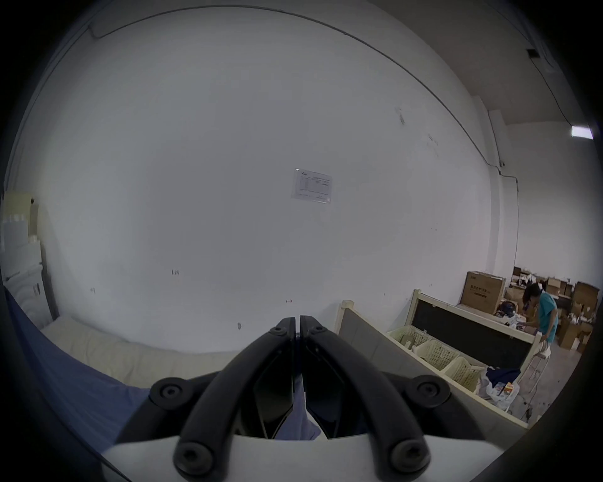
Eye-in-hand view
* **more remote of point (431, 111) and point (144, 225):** point (431, 111)
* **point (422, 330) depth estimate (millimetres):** 1252
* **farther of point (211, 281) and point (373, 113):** point (373, 113)
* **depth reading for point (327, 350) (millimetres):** 68
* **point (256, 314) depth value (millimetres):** 897
